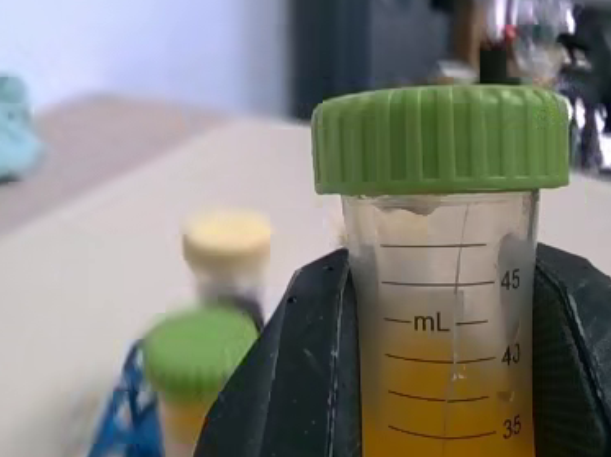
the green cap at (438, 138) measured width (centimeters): 1.2
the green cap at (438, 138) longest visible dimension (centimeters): 3.2
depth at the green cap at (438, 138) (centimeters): 7.4
